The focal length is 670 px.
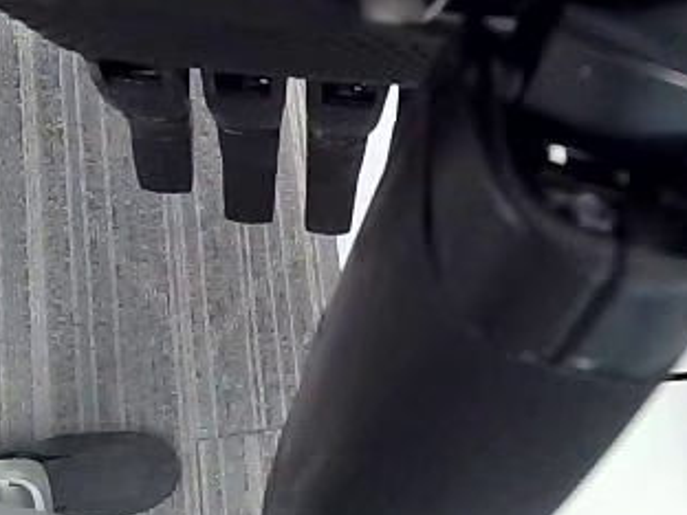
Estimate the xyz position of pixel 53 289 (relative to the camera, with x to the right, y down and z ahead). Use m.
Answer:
(-0.244, 0.026, 0.569)

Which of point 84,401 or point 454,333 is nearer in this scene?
point 454,333

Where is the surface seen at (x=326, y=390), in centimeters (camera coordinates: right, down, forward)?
(-0.2, 1.3, 6.7)

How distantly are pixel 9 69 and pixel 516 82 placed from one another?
2.106ft

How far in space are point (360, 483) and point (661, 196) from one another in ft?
0.128

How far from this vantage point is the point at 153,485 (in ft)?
1.809

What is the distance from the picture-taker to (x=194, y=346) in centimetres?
60.0

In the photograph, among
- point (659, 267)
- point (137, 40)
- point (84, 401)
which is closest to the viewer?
point (659, 267)

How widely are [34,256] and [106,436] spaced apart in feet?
0.534

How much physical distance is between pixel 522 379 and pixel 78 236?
586 mm

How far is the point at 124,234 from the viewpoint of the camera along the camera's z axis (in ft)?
1.959

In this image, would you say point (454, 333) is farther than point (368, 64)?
No

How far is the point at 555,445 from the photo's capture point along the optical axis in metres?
0.057

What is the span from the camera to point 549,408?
5.4 cm

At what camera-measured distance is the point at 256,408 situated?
60.7cm

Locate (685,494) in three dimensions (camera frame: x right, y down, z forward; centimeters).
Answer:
(14.9, 10.3, 29.2)

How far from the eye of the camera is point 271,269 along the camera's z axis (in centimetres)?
63.8

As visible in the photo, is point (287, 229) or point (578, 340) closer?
point (578, 340)

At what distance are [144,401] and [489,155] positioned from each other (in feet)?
1.879

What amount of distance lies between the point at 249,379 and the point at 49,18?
1.844 ft

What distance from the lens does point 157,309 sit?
1.952 feet

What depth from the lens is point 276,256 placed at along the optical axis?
64.3 cm

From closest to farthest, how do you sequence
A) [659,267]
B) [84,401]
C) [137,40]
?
[659,267] < [137,40] < [84,401]
